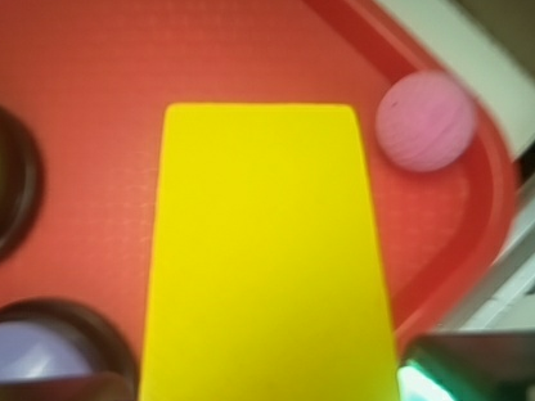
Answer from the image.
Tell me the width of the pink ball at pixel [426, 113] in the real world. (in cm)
3.9

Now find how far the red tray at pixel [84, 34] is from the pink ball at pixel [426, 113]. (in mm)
167

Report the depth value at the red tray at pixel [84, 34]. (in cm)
20.3

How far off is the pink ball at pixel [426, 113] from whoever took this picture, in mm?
169

